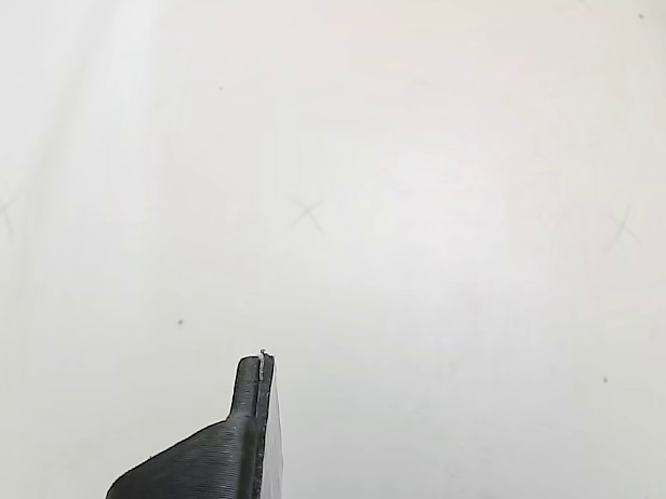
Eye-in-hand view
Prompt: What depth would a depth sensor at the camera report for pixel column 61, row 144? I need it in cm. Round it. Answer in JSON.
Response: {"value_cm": 24}

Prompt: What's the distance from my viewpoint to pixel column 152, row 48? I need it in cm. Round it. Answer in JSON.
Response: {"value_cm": 25}

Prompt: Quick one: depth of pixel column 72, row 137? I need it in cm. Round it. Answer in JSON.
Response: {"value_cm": 24}

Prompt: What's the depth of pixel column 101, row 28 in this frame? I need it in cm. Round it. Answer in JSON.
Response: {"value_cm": 26}

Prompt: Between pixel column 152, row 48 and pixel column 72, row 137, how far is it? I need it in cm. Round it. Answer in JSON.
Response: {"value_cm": 4}

